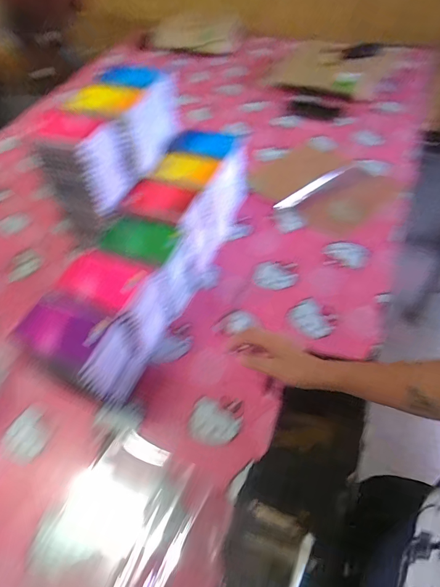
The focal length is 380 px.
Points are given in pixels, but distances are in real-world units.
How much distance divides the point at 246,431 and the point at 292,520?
0.14 metres

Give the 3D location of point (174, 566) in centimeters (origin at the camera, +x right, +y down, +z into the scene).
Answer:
(-6.2, 36.6, 51.6)

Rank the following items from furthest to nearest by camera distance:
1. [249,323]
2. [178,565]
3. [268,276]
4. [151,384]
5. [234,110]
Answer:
[234,110], [268,276], [249,323], [151,384], [178,565]

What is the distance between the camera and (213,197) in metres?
0.80

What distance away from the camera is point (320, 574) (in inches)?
19.11

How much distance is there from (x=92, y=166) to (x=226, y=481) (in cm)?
55.7

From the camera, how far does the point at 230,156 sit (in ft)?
2.70

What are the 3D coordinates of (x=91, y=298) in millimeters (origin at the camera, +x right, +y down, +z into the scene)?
(-192, 8, 575)

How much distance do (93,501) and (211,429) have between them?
0.20 metres

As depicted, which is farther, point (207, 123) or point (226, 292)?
point (207, 123)

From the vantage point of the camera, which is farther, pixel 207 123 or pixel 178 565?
pixel 207 123

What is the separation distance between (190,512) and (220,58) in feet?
5.01

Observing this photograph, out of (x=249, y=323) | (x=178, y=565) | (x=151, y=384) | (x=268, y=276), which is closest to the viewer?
(x=178, y=565)

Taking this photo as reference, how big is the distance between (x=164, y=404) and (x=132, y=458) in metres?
0.09

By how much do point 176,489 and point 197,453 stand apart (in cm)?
5.7

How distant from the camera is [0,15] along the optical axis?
194.0 cm

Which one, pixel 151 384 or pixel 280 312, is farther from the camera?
pixel 280 312

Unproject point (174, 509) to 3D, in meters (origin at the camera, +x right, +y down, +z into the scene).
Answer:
(-0.065, 0.310, 0.552)

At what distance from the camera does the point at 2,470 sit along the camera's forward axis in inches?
24.21

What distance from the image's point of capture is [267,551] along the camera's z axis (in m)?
0.50

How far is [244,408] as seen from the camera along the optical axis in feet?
2.02

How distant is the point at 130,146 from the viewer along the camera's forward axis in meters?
0.71

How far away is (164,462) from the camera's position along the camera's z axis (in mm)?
579
